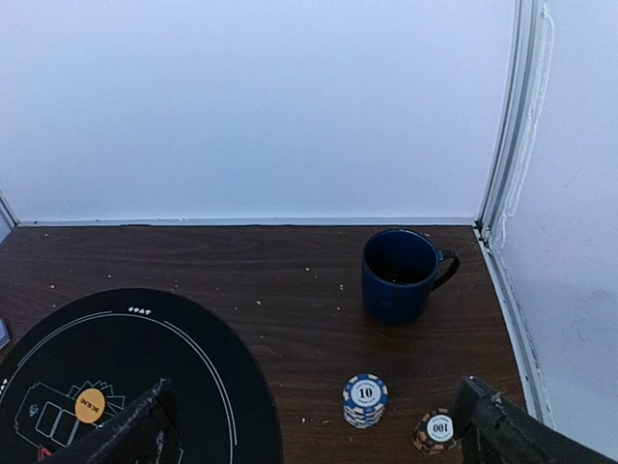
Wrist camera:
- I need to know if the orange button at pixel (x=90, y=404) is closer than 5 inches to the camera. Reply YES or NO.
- NO
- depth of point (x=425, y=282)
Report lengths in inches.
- roughly 12.8 inches
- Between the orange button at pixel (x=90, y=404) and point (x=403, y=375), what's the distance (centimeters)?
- roughly 38.3 centimeters
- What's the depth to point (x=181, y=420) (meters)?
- roughly 0.299 meters
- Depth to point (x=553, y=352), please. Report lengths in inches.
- roughly 11.4 inches
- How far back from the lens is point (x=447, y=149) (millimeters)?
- roughly 450 millimeters
